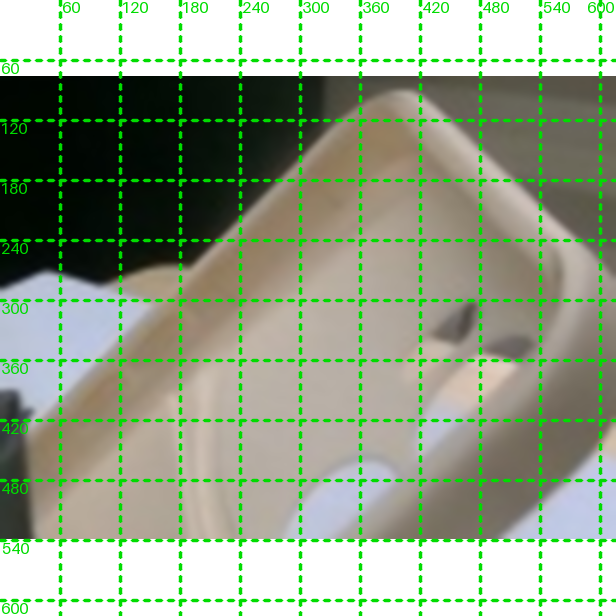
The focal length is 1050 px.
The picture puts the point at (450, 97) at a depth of 1696 mm.
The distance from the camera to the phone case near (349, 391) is 154 mm.
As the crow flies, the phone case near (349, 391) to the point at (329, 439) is 8 mm.
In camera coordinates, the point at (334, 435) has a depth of 154 mm.
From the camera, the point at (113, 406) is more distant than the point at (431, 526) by 83 mm.
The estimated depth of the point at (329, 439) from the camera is 154 mm.
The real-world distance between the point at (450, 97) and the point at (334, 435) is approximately 1597 mm.
